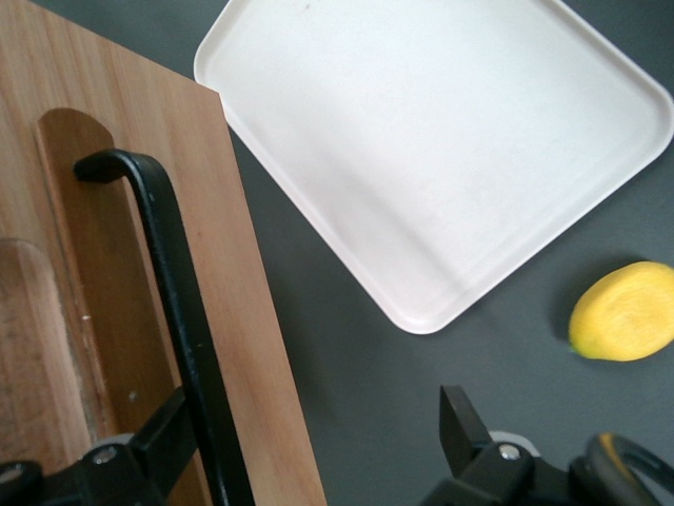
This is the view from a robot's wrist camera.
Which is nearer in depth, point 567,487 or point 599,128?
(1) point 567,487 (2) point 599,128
(1) point 567,487
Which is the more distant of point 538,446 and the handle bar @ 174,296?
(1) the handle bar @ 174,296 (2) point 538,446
(2) point 538,446
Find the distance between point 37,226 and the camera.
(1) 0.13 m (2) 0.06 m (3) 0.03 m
(1) 0.13 m
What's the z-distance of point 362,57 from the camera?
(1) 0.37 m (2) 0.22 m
(1) 0.37 m
